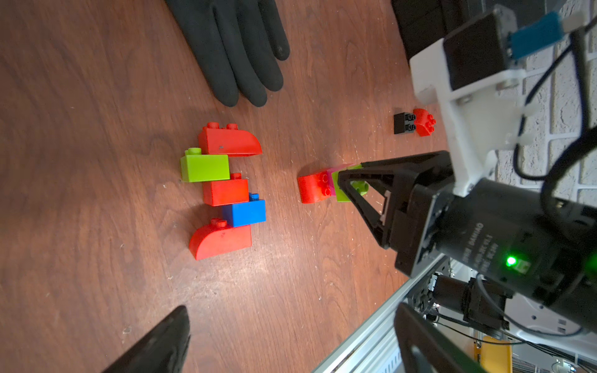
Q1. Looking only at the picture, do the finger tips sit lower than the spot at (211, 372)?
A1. No

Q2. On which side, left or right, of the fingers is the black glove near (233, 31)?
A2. Left

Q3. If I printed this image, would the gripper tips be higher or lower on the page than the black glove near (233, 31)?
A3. Lower

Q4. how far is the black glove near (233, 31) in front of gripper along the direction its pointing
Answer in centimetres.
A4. 15.2 cm

